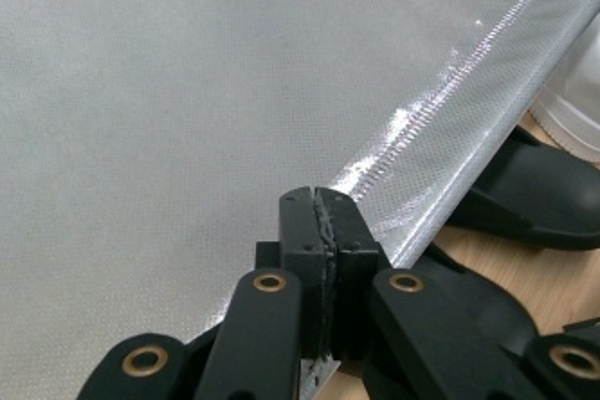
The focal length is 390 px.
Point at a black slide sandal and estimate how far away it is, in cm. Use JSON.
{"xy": [543, 200], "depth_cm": 27.3}
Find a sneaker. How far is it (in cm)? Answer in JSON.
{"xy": [593, 109], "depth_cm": 32.0}
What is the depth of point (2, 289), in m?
0.151
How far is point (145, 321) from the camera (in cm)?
14.7
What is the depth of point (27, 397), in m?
0.128
